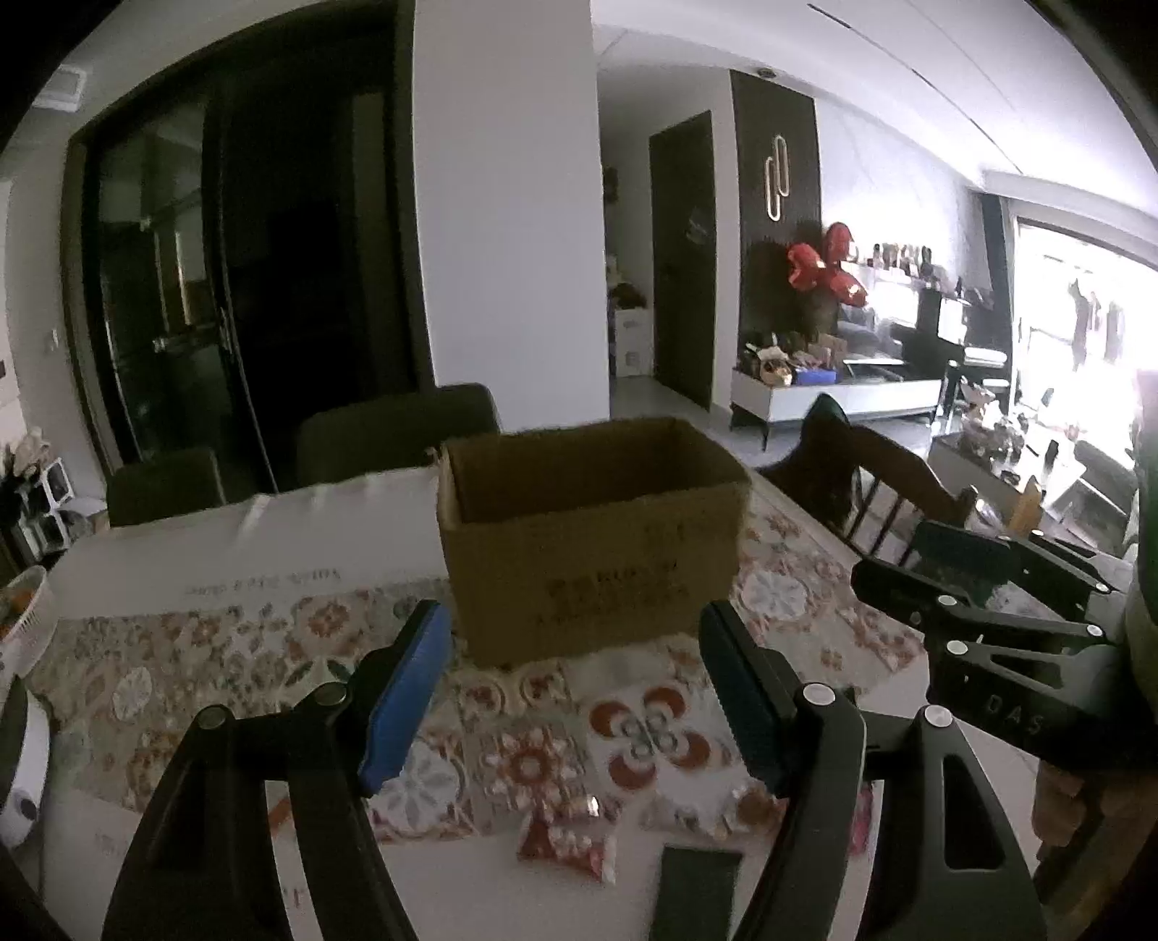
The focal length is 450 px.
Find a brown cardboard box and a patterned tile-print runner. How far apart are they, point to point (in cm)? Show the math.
Brown cardboard box: pixel (580, 541), depth ≈ 29.9 cm
Patterned tile-print runner: pixel (624, 723), depth ≈ 30.3 cm
Offset across the image ≈ 14.6 cm
Depth offset = 30.3 - 29.9 = 0.4 cm
Distance = √(offset across the image² + depth offset²) = √(14.6² + 0.4²) = 14.6 cm
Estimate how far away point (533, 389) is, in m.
1.475
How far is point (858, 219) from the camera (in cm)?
214.0
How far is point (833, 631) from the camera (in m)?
0.357
